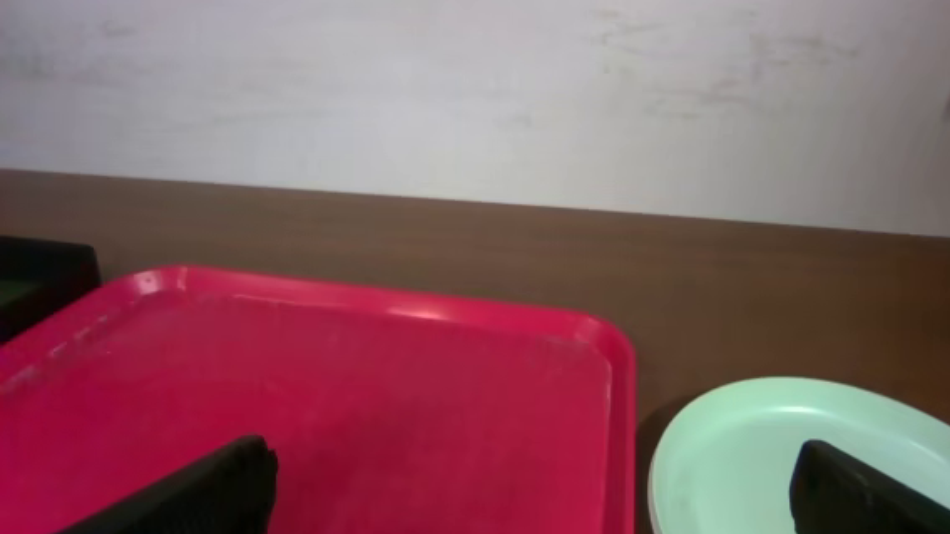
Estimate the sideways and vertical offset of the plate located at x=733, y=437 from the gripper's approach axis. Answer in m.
Right: 0.114 metres / down: 0.145 metres.
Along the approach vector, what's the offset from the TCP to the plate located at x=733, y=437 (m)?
0.168 metres.
